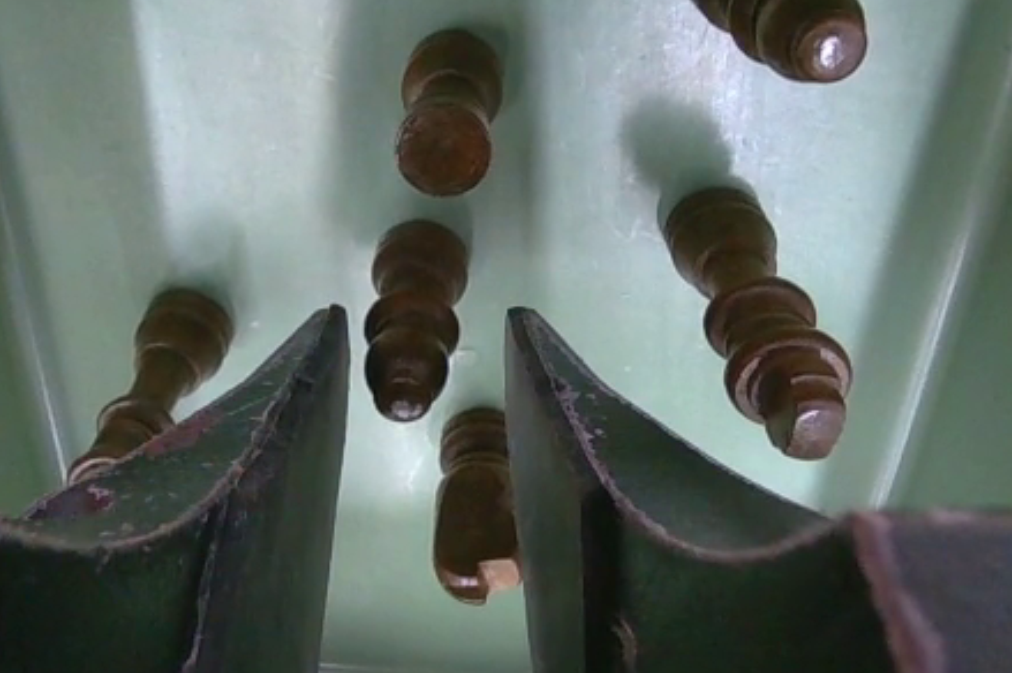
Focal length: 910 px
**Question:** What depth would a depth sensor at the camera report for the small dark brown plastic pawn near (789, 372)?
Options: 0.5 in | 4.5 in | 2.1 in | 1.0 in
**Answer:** 4.5 in

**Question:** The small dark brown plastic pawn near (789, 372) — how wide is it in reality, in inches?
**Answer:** 0.6 in

